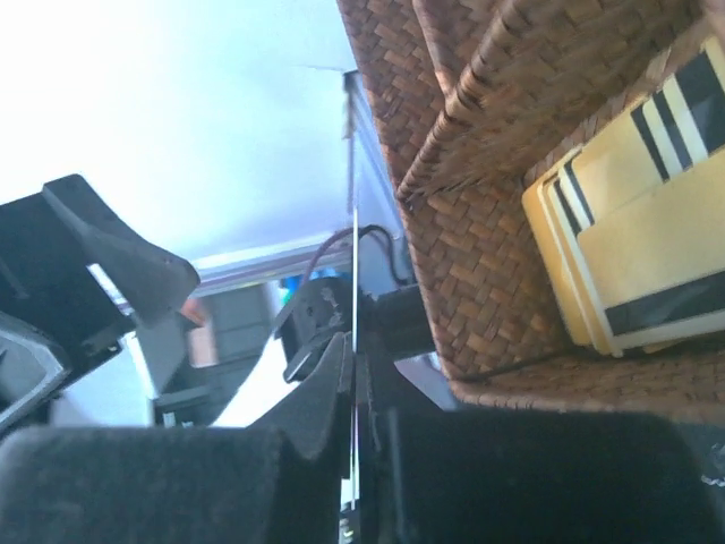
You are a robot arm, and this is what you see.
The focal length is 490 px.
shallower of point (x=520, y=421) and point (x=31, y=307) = point (x=520, y=421)
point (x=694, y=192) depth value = 17 cm
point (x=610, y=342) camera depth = 22 cm
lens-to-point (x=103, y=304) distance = 28 cm
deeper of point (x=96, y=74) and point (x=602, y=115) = point (x=96, y=74)
